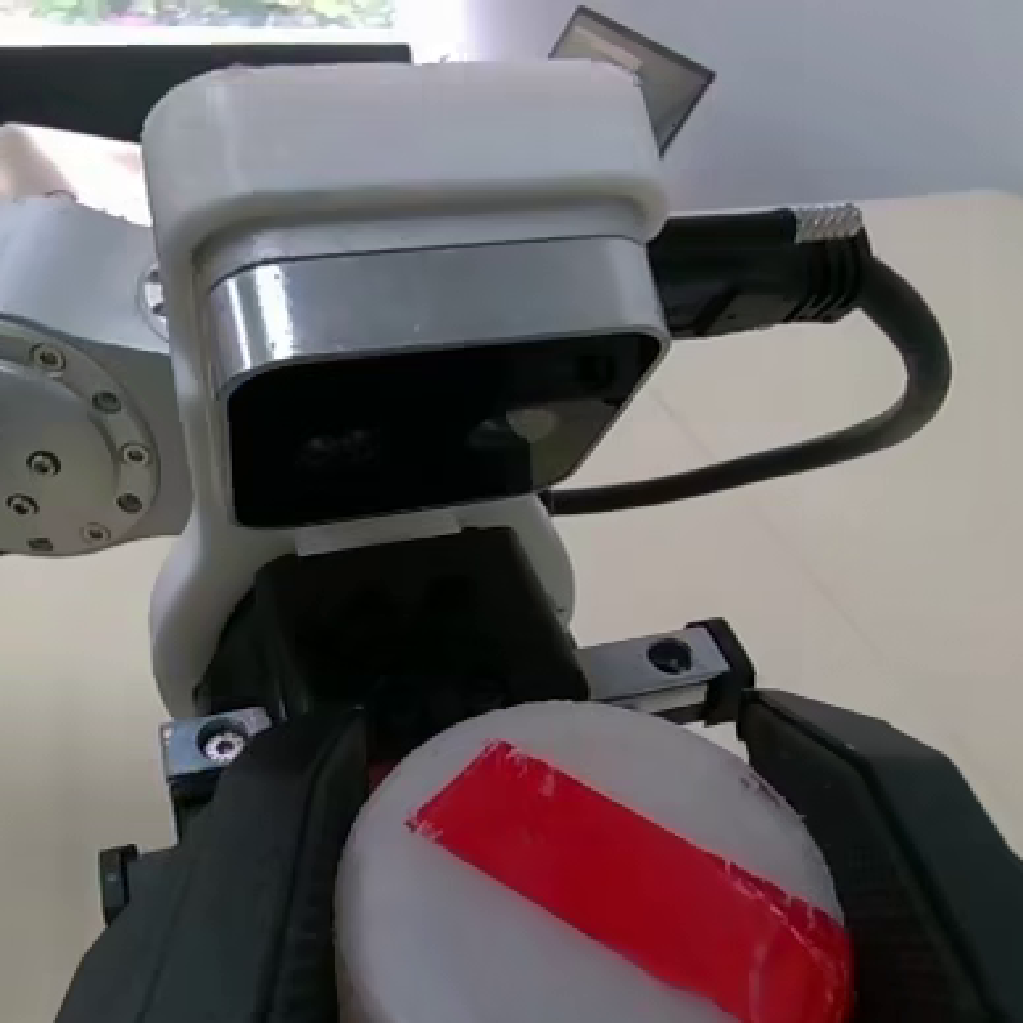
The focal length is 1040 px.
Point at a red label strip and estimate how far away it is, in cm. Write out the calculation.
Position in the image: (694, 921)
Endpoints: (464, 770), (845, 1017)
Size in pixels = √((845 − 464)² + (1017 − 770)²) = 454 px
Physical size ≈ 3.2 cm
Distance = focal length × physical size ÷ size in pixels = 1040 × 3.2 ÷ 454 = 7.3 cm
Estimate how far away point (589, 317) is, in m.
0.094
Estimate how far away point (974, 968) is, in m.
0.062
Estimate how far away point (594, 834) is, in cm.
7.7
